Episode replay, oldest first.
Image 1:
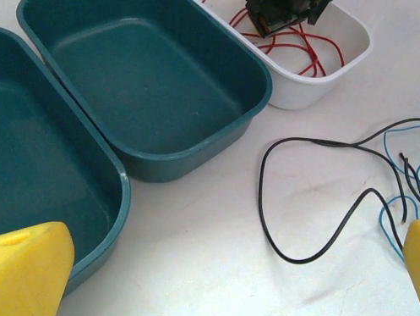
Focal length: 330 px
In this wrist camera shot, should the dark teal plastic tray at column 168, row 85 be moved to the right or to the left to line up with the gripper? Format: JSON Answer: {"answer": "right"}
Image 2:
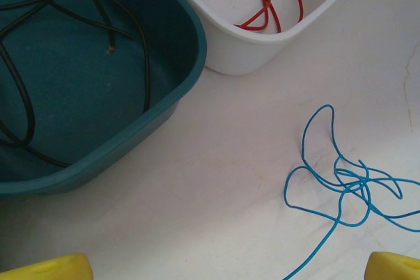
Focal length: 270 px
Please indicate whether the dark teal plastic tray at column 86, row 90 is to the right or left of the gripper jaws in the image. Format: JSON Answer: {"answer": "left"}
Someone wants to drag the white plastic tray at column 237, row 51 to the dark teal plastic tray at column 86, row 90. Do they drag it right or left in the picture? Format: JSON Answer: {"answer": "left"}
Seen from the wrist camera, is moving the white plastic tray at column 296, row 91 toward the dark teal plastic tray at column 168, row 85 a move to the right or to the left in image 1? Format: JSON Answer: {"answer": "left"}
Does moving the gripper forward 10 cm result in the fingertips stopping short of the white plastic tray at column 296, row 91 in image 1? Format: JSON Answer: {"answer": true}
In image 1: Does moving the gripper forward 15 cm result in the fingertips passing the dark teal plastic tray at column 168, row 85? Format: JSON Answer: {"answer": false}
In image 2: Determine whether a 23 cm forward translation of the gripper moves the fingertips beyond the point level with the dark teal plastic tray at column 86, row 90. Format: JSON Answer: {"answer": true}
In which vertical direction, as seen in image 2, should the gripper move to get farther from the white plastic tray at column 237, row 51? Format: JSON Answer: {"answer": "down"}
